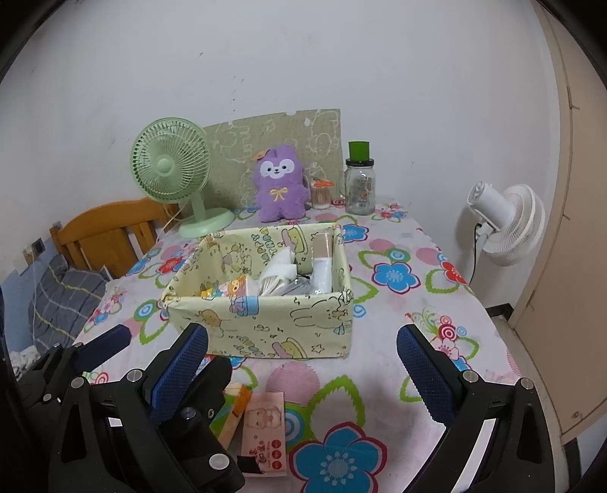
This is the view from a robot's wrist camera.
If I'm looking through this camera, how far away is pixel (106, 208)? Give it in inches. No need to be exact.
26
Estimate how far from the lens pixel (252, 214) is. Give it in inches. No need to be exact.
26
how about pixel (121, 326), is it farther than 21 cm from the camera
no
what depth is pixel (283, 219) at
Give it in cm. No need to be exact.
59
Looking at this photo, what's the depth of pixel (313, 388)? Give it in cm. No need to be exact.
22
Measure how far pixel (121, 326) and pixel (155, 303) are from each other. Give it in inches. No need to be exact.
10
